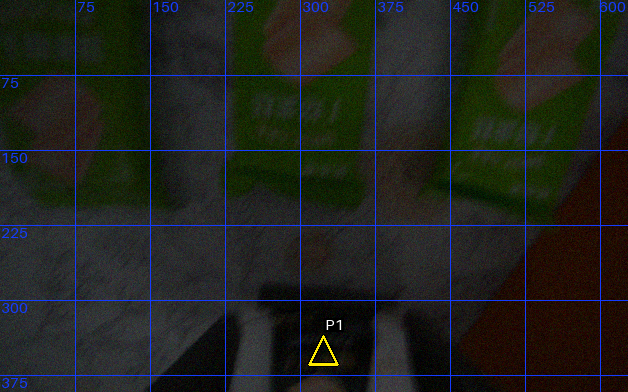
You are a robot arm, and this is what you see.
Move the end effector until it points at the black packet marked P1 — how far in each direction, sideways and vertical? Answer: 0.003 m to the right and 0.010 m down
